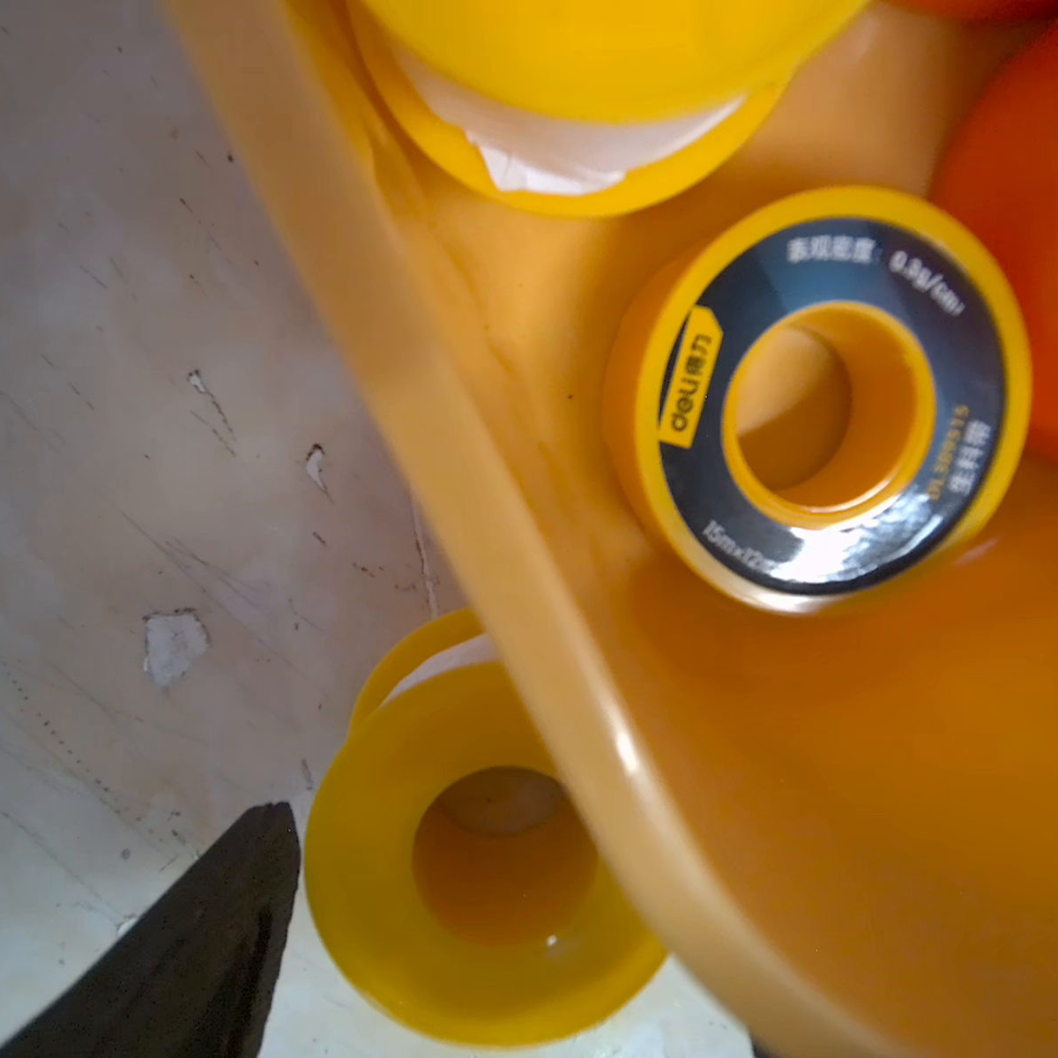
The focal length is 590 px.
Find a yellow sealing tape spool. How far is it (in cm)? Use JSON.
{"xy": [815, 402], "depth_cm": 9.5}
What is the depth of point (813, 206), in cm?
7.6
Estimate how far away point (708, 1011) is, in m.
0.116
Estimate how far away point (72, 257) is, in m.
0.094
